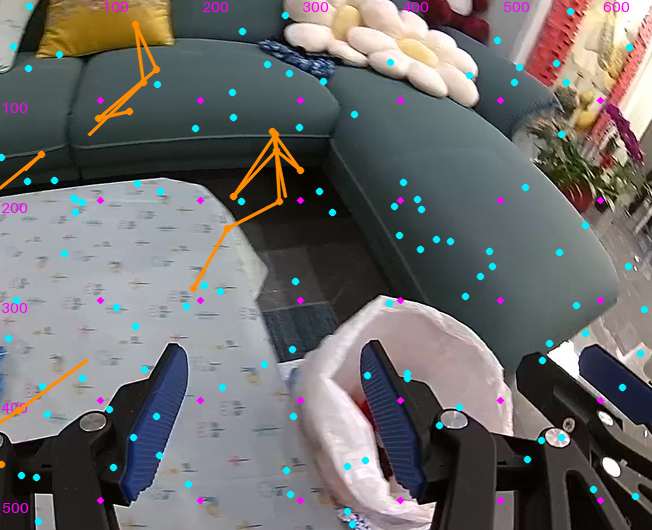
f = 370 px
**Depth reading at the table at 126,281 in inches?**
14.4 inches

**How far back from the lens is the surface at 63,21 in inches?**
28.0 inches

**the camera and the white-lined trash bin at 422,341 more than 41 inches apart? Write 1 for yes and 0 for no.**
0

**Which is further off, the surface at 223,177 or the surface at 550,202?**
the surface at 223,177

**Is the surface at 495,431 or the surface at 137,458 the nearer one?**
the surface at 137,458

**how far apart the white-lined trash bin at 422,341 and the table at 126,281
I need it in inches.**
14.5 inches

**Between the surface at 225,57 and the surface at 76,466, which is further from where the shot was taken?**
the surface at 225,57

